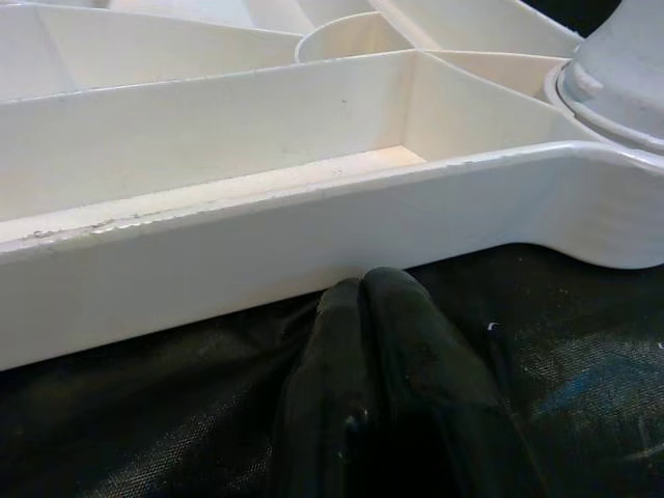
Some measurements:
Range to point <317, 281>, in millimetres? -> 95 millimetres
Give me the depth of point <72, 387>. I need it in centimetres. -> 8.5 centimetres
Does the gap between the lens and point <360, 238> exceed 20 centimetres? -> nope
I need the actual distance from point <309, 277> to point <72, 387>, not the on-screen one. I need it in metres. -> 0.054 metres
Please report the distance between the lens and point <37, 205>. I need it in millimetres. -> 118 millimetres
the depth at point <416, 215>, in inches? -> 3.3 inches
